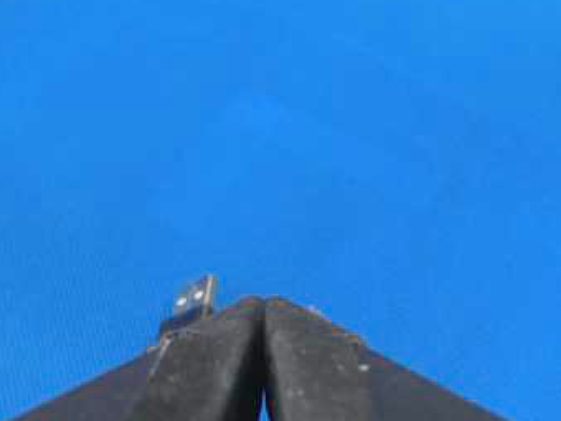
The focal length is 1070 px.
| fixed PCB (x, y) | no fixed PCB in view |
| plug (x, y) | (192, 301) |
| z offset pixel (551, 246) from pixel (81, 340) | 0.055 m |
